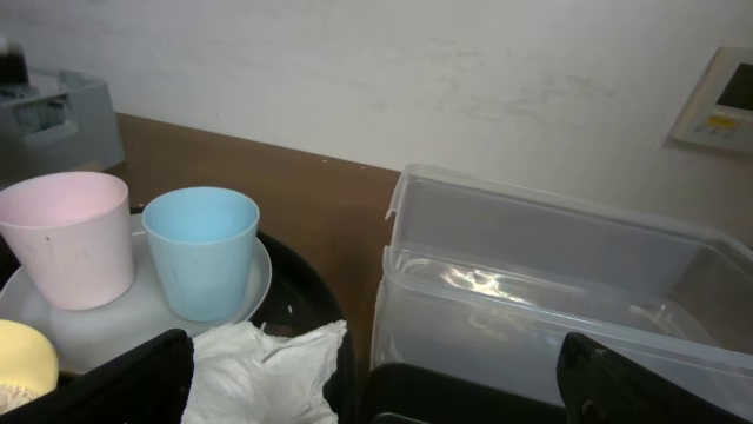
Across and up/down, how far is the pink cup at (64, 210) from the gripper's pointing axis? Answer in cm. Left: 23.4 cm; down: 4.6 cm
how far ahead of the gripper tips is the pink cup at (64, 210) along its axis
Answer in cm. 18.5 cm
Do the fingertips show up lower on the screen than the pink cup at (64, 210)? Yes
